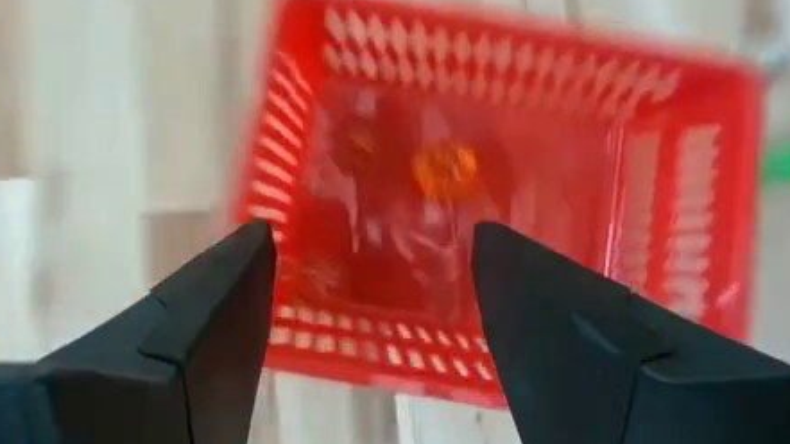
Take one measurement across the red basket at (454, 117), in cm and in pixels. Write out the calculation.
Physical size ≈ 15.4 cm
Edge pixels: (244, 169), (749, 251)
Size in pixels = √((749 - 244)² + (251 - 169)²) = 512 px
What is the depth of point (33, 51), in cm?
23.0
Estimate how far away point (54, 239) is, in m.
0.220
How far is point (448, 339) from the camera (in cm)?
21.0
